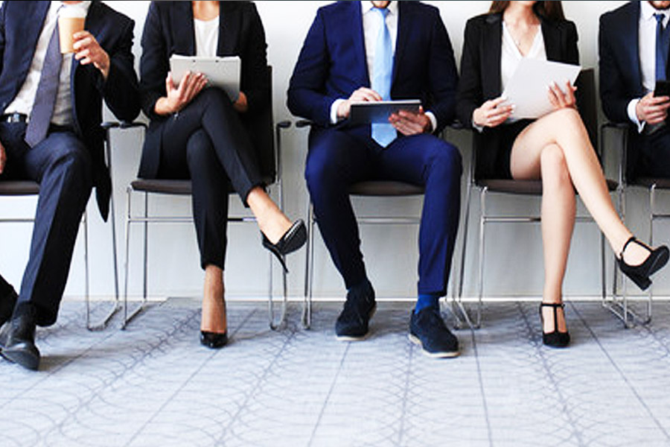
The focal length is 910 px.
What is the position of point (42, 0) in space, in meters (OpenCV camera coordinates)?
(-1.01, -0.77, 3.15)

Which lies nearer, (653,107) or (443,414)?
(443,414)

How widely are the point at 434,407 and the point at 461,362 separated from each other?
43 cm

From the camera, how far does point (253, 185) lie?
2.79m

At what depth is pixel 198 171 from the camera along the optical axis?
9.39ft

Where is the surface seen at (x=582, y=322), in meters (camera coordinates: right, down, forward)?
(0.86, 0.34, 3.15)

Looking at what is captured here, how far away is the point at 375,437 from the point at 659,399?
2.52 feet

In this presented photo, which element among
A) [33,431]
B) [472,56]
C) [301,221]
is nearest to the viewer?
[33,431]

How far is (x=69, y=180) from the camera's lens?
276 centimetres

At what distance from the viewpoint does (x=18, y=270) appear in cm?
371

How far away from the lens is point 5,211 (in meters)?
3.67

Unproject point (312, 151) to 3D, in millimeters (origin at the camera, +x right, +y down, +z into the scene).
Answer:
(-76, -241, 3053)

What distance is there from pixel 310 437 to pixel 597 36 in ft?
7.43

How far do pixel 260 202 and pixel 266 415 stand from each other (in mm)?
800

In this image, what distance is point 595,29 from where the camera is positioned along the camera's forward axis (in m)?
3.59

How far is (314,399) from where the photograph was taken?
2.29m

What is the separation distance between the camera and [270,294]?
3.18 metres

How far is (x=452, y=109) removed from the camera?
3.21 meters

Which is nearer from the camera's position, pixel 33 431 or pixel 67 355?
pixel 33 431

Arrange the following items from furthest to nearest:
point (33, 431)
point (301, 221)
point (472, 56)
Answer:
point (472, 56)
point (301, 221)
point (33, 431)

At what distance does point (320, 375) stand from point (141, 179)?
107 cm

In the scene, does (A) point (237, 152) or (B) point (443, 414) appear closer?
(B) point (443, 414)

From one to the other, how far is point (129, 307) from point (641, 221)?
2041 mm
